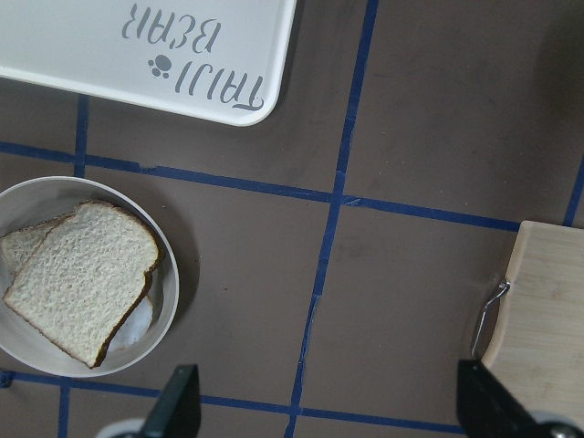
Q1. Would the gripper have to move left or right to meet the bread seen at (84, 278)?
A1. Left.

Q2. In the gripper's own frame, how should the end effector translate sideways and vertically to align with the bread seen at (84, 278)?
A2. Left 8.2 in / down 0.9 in.

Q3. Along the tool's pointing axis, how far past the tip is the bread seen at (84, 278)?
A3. Roughly 9.1 in.

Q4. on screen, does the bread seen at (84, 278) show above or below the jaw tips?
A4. Above.

